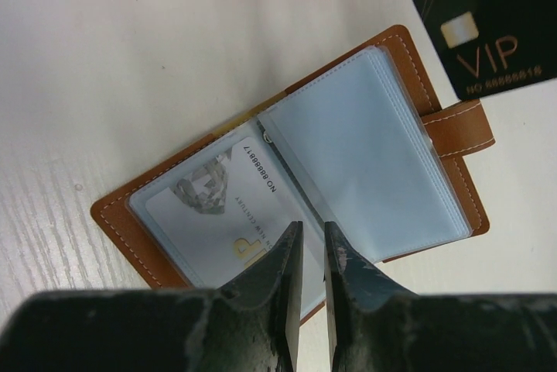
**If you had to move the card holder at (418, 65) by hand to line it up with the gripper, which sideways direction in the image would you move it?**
Left.

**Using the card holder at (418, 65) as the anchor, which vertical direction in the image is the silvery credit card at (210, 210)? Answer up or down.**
Down.

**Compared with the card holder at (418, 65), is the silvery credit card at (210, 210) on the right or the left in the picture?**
Left.

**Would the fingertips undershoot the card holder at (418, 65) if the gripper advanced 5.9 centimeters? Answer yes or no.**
No.

